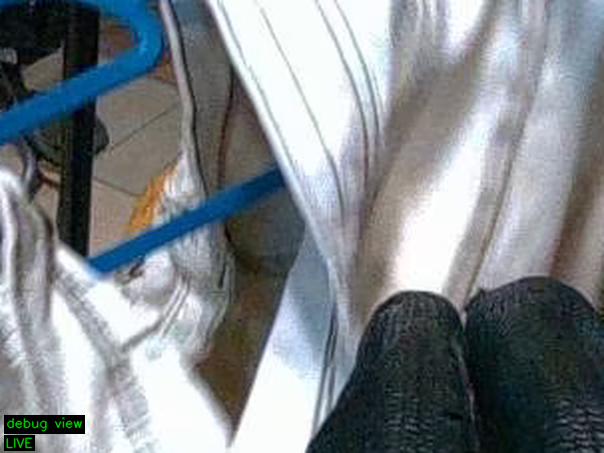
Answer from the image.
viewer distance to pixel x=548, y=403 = 6.8 cm.
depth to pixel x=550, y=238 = 30.8 cm.
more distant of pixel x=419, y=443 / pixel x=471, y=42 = Pixel x=471, y=42.
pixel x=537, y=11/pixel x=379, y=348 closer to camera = Pixel x=379, y=348.
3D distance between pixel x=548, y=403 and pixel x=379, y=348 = 1.7 cm.
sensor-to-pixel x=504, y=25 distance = 30.0 cm.
